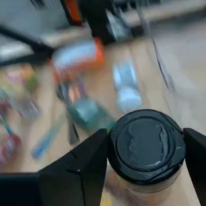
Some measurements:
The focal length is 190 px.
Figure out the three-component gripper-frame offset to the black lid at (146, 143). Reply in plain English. It needs 0.000 meters to the right, 0.000 meters down and 0.009 meters back.
